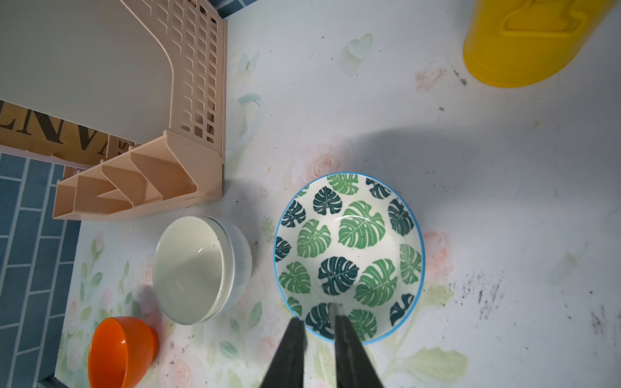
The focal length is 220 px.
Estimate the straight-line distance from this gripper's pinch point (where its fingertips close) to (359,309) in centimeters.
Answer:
10.9

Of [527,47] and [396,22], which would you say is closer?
[527,47]

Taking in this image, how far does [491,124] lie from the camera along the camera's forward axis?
0.218m

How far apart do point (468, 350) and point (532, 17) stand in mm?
252

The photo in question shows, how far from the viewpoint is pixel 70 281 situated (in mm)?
590

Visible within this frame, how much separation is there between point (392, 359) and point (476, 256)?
0.127 m

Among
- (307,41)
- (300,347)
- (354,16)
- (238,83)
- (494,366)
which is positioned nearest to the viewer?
(300,347)

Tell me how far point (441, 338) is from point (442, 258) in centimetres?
6.9

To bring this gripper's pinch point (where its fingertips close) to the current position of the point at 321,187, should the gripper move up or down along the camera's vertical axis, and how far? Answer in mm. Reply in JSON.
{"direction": "up", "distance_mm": 62}

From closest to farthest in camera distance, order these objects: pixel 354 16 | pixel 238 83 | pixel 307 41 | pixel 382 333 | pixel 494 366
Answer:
pixel 382 333, pixel 494 366, pixel 354 16, pixel 307 41, pixel 238 83

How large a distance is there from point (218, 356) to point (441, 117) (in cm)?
41.2

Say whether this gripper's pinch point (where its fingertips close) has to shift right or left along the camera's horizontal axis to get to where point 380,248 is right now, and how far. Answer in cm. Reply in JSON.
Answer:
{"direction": "right", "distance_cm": 6.3}

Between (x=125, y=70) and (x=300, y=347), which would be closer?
(x=300, y=347)

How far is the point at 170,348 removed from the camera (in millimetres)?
359

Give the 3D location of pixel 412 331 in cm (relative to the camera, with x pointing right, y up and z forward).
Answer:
(10.0, -12.3, 21.9)

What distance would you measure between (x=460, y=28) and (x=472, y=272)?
247mm

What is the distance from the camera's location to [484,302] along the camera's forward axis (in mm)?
200

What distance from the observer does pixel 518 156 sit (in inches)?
8.08

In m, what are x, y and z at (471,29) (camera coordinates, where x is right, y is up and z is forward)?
(0.153, 0.155, 0.211)

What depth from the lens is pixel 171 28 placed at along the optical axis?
1.015 ft

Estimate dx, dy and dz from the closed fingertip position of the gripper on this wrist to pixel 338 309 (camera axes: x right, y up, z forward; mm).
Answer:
(21, -40, 98)

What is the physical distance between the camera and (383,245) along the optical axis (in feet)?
0.680

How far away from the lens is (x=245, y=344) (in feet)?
0.975

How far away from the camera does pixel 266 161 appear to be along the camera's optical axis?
1.081ft

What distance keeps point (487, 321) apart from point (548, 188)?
12.3cm

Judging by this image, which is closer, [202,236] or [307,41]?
[202,236]

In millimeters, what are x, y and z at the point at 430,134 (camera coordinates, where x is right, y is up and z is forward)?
(129, 68, 240)
